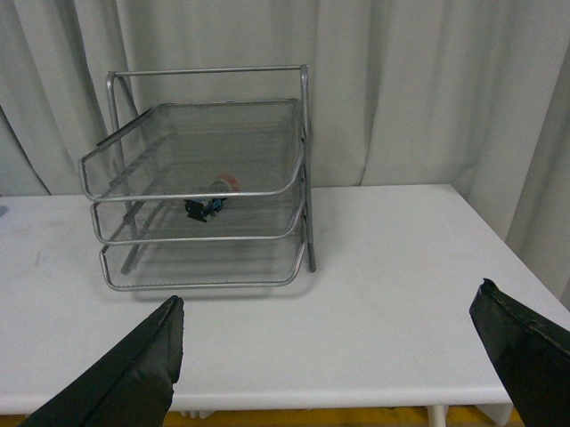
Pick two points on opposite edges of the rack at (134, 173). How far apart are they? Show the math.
Real size: about 27.4 cm
Opposite edges: (82, 183), (309, 174)
Size in pixels = sqrt((309 - 82)^2 + (183 - 174)^2) = 227 px
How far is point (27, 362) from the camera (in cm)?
39.6
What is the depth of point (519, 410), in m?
0.083
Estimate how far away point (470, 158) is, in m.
0.692
